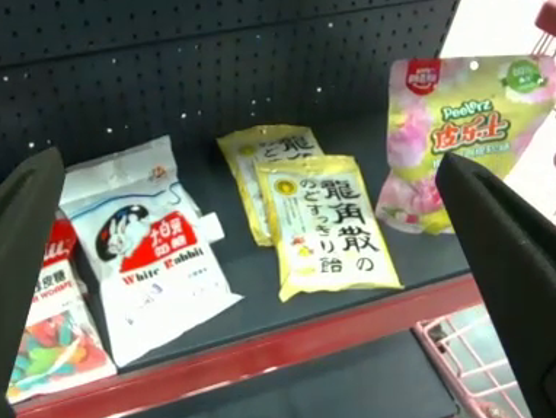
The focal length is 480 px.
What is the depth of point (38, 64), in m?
0.516
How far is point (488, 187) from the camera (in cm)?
11.2
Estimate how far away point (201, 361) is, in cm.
46.5
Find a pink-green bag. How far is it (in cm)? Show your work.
Location: (467, 137)
Edges: (385, 134), (526, 148)
Span in the image = sqrt((526 - 385)**2 + (148 - 134)**2) = 142 px
True span ~ 15.5 cm
Distance = focal length * true span / span in the image = 480 * 15.5 / 142 = 52.4 cm
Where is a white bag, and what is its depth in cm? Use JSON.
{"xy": [153, 268], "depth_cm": 48.4}
